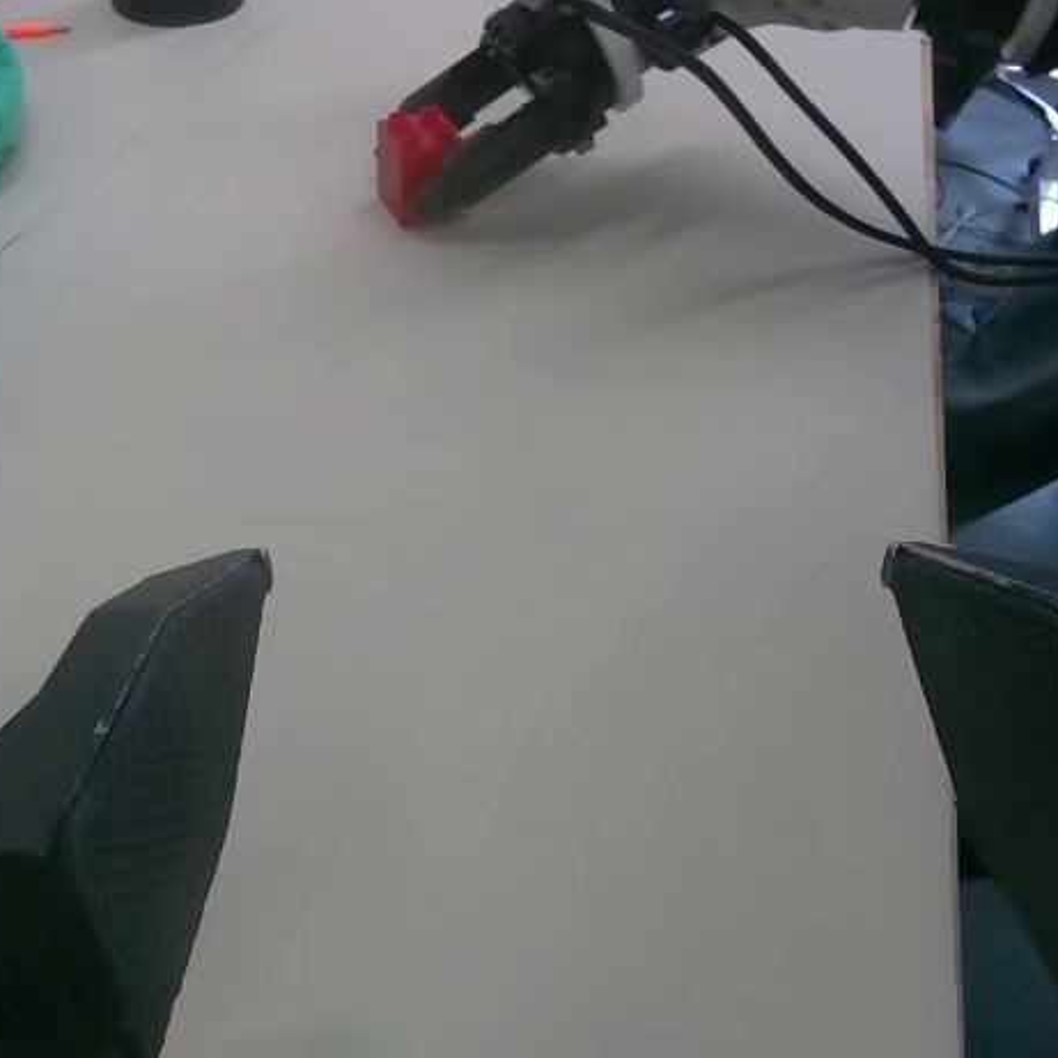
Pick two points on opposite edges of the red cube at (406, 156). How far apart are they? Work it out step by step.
Actual size ≈ 4.7 cm
Edges: (383, 203), (432, 107)
Size in the image = √((432 − 383)² + (203 − 107)²) = 108 px
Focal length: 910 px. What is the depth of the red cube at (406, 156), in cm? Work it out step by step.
Depth = focal length × actual size ÷ size in the image = 910 × 4.7 ÷ 108 = 39.6 cm
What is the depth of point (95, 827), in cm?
6.1
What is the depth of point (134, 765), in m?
0.066
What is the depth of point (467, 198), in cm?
39.5
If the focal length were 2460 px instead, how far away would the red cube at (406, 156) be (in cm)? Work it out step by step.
Depth = focal length × actual size ÷ size in the image = 2460 × 4.7 ÷ 108 = 107.1 cm
